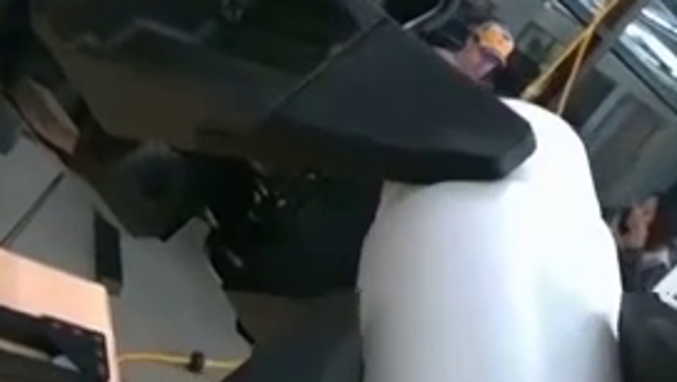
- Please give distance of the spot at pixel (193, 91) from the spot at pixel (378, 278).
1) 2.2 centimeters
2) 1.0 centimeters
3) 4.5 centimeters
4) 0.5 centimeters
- 3) 4.5 centimeters
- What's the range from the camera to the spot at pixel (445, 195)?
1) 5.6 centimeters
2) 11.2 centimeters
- 2) 11.2 centimeters
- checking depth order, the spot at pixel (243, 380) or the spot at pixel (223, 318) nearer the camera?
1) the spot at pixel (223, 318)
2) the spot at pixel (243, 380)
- 2) the spot at pixel (243, 380)
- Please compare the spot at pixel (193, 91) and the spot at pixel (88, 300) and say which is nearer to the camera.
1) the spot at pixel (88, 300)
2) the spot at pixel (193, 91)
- 2) the spot at pixel (193, 91)
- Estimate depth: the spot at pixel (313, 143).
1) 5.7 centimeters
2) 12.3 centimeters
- 2) 12.3 centimeters
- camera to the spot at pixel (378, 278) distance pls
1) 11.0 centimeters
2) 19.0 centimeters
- 1) 11.0 centimeters
